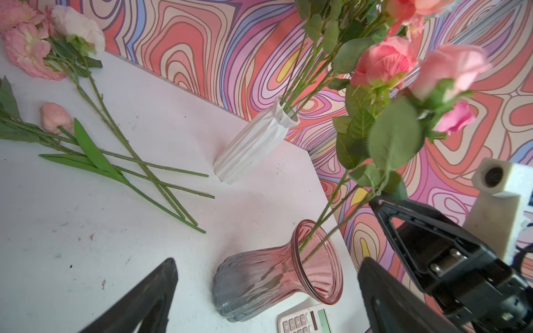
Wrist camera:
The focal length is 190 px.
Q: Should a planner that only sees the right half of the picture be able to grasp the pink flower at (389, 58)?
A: yes
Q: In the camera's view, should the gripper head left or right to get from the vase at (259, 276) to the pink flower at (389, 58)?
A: right
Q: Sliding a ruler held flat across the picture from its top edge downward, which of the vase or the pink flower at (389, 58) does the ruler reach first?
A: the pink flower
